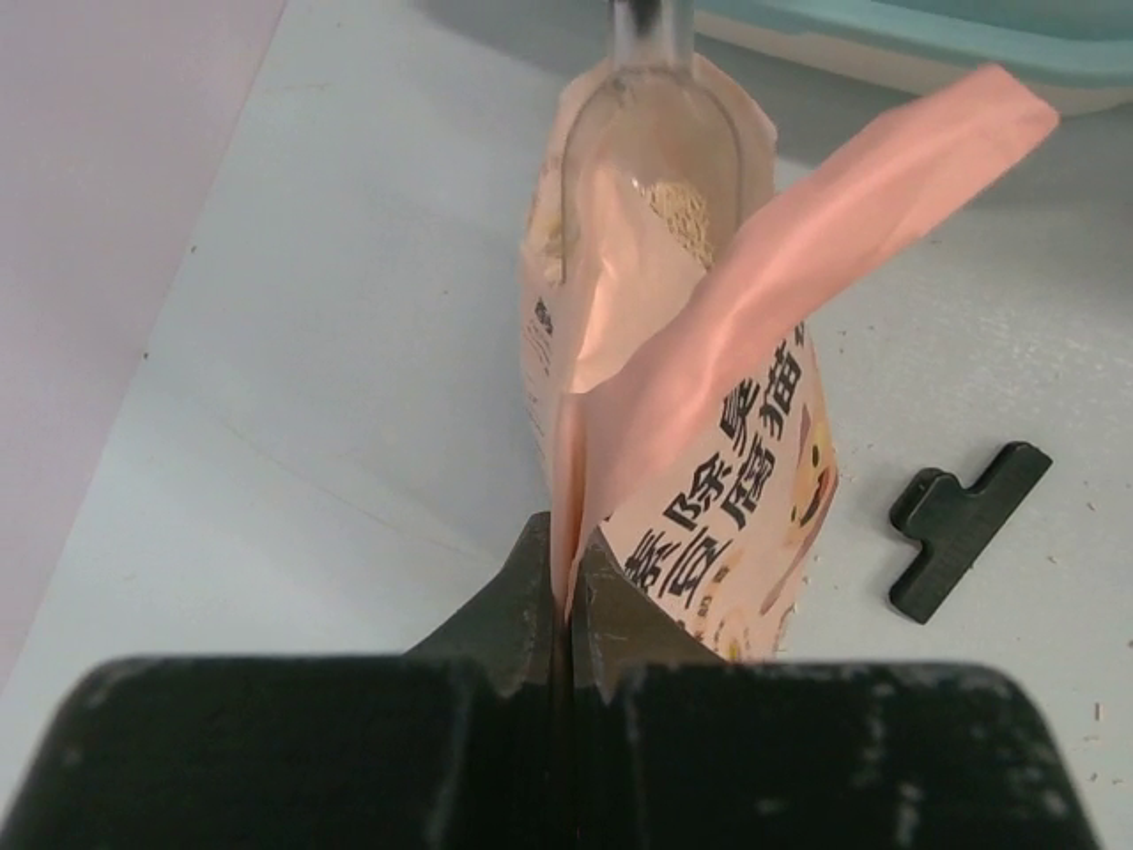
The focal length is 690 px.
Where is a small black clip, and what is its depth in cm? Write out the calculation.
Location: (953, 521)
Edges: (911, 484), (987, 544)
Span in the image = √((987 - 911)² + (544 - 484)²) = 97 px
Real span ≈ 4.5 cm
Depth = focal length × real span / span in the image = 690 × 4.5 / 97 = 32.0 cm
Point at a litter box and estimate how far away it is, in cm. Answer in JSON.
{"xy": [910, 45], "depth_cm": 27.5}
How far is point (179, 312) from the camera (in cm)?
53.0
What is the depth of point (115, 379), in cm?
53.2
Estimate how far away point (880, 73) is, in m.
0.331
